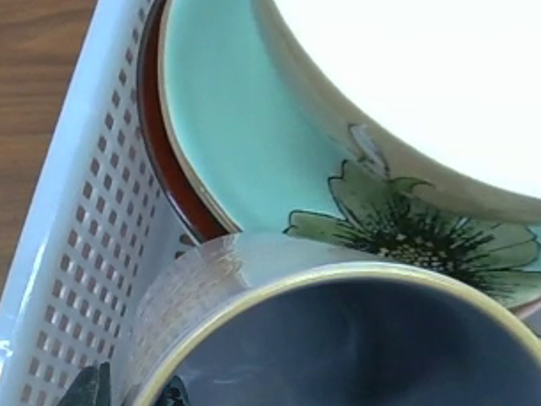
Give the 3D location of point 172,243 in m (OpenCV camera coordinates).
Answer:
(-0.051, 0.021, 0.357)

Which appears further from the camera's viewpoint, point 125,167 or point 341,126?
point 125,167

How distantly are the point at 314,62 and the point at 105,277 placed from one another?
150 mm

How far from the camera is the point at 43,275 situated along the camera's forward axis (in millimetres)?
246

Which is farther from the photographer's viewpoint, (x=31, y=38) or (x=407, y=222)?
(x=31, y=38)

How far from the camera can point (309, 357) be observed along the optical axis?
0.188 m

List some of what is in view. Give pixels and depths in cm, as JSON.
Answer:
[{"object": "cream bowl", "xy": [499, 6], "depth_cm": 23.8}, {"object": "pale green plate", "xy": [233, 112], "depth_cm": 26.7}]

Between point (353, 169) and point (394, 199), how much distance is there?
20mm

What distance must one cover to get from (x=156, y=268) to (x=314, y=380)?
7.04 inches

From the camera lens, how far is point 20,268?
241 millimetres

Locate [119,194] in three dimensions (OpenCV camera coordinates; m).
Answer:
(-0.066, -0.004, 0.299)

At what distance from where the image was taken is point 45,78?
38.6 cm

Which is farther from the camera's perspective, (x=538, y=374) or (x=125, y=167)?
(x=125, y=167)

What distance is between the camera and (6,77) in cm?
38.3

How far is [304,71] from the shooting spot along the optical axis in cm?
20.0

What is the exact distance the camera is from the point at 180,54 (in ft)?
0.899

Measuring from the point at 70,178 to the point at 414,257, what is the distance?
0.137 m

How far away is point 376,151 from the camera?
20.4 cm
